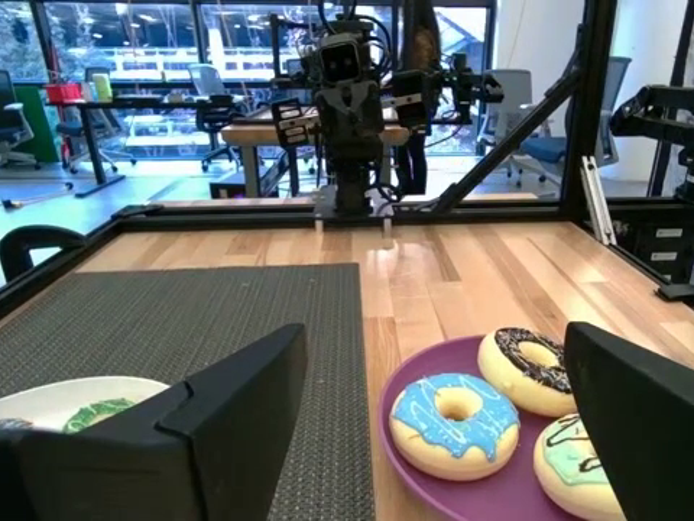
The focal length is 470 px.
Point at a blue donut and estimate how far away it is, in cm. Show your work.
Position in the image: (477, 431)
Edges: (413, 383), (498, 440)
Size in the image = √((498 - 413)² + (440 - 383)²) = 102 px
Actual size ≈ 6.3 cm
Distance from the camera = focal length × actual size / size in the image = 470 × 6.3 / 102 = 29.0 cm
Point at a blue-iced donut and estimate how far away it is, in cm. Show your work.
Position in the image: (453, 414)
Edges: (391, 426), (518, 426)
Size in the image = 518 - 391 = 127 px
Actual size ≈ 7.8 cm
Distance from the camera = focal length × actual size / size in the image = 470 × 7.8 / 127 = 28.9 cm
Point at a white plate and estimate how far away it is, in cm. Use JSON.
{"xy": [48, 404], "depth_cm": 32.5}
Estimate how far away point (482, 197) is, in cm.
85.6
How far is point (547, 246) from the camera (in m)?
0.667
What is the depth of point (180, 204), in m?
0.811
